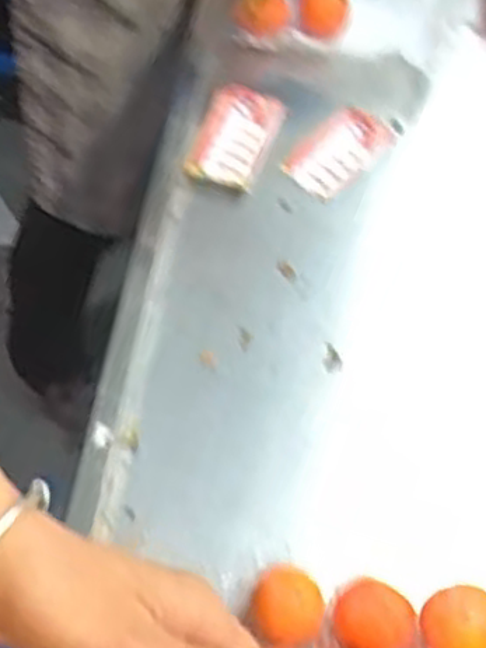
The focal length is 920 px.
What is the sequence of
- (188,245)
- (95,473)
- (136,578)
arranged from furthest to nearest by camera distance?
(188,245) > (95,473) > (136,578)

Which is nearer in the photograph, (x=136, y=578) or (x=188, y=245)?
(x=136, y=578)

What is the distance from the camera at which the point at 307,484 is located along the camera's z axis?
620mm

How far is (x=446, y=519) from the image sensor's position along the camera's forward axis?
61.0 centimetres

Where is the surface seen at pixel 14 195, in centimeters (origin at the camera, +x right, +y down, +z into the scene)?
(-42.6, -24.0, 169.2)

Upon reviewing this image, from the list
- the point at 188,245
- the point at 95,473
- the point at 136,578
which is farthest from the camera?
the point at 188,245

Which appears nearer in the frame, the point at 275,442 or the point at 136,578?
the point at 136,578

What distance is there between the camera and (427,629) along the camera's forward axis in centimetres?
46.5

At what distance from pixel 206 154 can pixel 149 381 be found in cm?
20.5

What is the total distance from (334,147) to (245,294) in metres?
0.166

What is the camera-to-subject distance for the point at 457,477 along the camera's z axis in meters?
0.623

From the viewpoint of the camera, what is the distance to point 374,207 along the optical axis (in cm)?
73.2

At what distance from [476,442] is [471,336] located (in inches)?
3.10

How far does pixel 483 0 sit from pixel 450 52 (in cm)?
6.9

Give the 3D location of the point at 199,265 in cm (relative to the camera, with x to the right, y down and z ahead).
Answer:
(-3.2, -4.4, 67.5)

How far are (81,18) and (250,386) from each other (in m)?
0.396

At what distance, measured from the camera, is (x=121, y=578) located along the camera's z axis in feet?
1.155

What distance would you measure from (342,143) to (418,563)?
0.341 m

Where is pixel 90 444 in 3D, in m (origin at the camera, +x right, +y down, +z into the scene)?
(-0.096, 0.075, 0.577)

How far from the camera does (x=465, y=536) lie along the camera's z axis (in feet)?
1.980

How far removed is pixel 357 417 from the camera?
2.099 feet

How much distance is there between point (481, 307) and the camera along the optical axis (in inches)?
26.64
